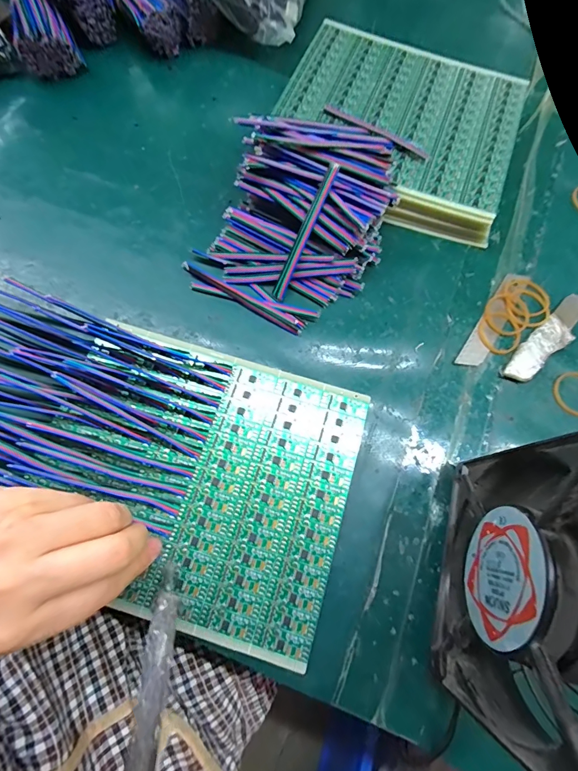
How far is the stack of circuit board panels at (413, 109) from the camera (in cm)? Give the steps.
Endpoints: (280, 95), (509, 165)
Real span ≈ 20.8 cm
Span in the image = √((509 − 280)² + (165 − 95)²) = 239 px
Focal length ≈ 380 px
Depth = focal length × real span / span in the image = 380 × 20.8 / 239 = 33.1 cm
